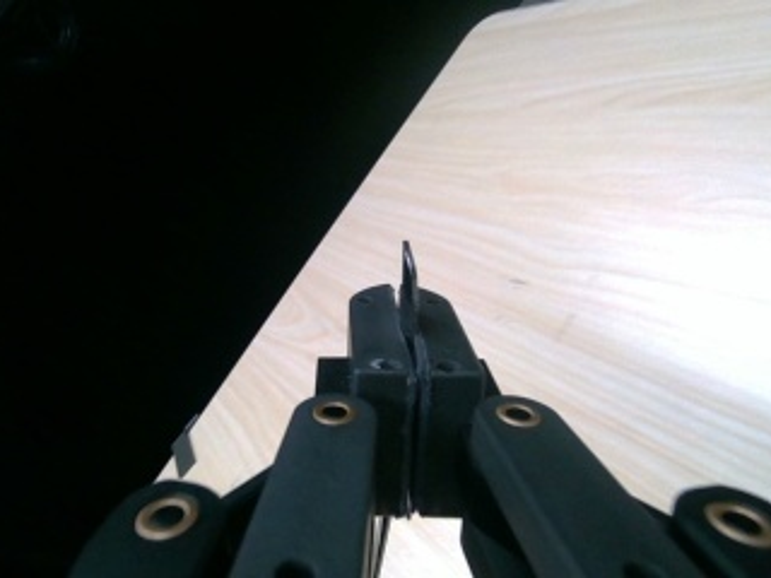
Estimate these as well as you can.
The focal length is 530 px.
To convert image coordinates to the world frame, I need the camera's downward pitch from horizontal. around 39 degrees
